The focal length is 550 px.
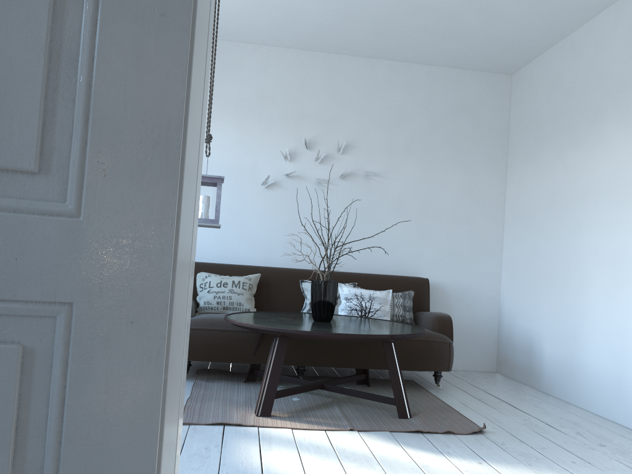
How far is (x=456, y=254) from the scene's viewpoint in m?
5.08

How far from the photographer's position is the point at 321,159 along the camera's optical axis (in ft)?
16.2

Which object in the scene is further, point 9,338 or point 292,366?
point 292,366

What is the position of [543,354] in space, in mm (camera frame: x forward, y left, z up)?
(4334, -1801, -852)

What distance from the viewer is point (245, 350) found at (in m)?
3.81

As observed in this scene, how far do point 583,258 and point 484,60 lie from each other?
81.3 inches

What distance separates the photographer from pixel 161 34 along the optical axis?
30.2 inches

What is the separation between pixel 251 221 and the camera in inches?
190

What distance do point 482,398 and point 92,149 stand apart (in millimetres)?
3707

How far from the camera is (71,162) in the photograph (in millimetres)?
735

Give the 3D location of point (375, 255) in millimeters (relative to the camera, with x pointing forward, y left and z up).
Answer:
(4974, -541, -80)

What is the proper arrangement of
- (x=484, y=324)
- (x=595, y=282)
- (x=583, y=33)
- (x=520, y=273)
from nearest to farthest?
(x=595, y=282) → (x=583, y=33) → (x=520, y=273) → (x=484, y=324)

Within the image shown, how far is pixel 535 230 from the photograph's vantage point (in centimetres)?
459

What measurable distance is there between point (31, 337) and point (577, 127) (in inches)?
167

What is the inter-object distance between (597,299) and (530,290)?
880 mm

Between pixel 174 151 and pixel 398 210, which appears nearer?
pixel 174 151

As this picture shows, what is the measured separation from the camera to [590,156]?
3.92 m

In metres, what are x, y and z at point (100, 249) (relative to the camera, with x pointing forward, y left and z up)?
(0.74, 0.29, 0.00)

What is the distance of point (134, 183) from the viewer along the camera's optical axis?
0.75 meters

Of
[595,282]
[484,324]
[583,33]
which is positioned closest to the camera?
[595,282]

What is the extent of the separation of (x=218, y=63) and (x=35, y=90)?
4.38 metres

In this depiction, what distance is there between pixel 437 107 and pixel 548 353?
2.39 meters

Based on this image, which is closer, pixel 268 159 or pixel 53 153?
pixel 53 153
